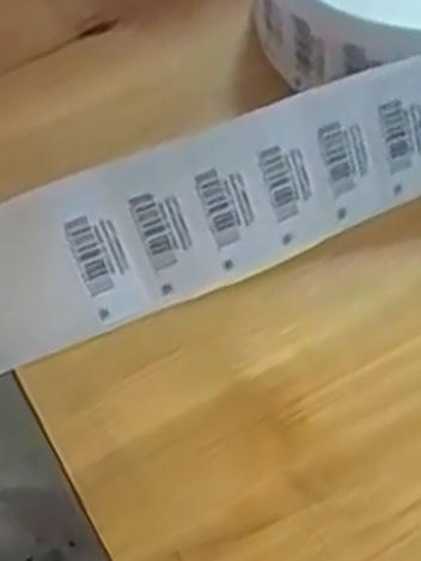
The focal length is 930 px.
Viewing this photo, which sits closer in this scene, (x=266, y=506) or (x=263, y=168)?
(x=266, y=506)

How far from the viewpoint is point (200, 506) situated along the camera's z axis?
0.867ft

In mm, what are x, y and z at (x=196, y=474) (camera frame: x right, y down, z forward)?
(-4, 57, 270)

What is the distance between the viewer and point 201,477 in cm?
26.9

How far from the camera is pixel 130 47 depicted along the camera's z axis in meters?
0.378

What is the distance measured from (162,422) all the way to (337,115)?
0.112 meters

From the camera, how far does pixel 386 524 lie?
0.256 metres

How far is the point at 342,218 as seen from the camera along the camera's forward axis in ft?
1.024

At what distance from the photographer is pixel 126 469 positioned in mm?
274

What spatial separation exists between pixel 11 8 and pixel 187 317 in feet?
0.539

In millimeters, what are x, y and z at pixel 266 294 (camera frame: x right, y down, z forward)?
(18, 5, 302)

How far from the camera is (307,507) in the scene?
0.860 feet

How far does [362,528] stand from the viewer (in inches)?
10.10

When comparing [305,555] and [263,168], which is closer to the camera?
[305,555]

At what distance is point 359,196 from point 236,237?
4.5cm

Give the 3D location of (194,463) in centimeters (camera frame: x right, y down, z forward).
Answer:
(-0.5, 5.4, 27.2)

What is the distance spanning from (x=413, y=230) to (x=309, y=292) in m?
0.043

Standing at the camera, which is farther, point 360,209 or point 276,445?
point 360,209

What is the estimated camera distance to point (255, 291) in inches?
11.93

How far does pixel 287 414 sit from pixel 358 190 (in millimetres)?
82

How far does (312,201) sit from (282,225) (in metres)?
0.013
